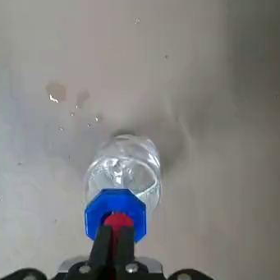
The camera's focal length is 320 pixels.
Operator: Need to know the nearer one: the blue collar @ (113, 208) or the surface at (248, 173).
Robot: The blue collar @ (113, 208)
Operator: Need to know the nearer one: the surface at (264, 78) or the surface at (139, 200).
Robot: The surface at (139, 200)
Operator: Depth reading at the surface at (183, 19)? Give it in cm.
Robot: 24.8 cm
